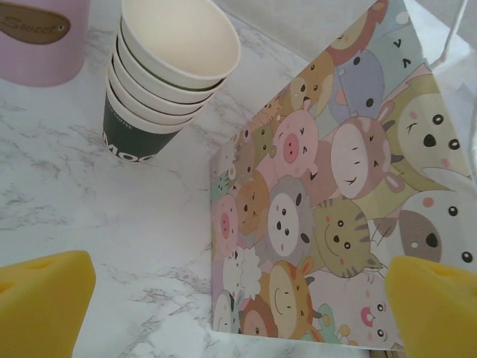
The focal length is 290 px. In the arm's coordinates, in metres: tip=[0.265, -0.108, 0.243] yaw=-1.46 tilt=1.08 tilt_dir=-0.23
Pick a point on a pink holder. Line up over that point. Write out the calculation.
Pink holder: at (41, 38)
Going straight down, the gripper lands at: (109, 301)
Offset right in the image ≈ -0.113 m
Offset up in the image ≈ 0.208 m
Image right, in the arm's axes = (cos(yaw), sin(yaw)) = (cos(-1.46), sin(-1.46)) = (0.111, -0.994)
Image up, in the arm's axes = (-sin(yaw), cos(yaw)) = (0.994, 0.111)
Move = offset right × image right + offset up × image up = -0.113 × (0.111, -0.994) + 0.208 × (0.994, 0.111) = (0.194, 0.135) m
Goal = tip + move = (0.265, -0.108) + (0.194, 0.135) = (0.459, 0.027) m
Distance to move = √(0.194² + 0.135²) = 0.236 m
Lined up before the move (within 0.02 m)? 0.236 ≥ 0.02, so no
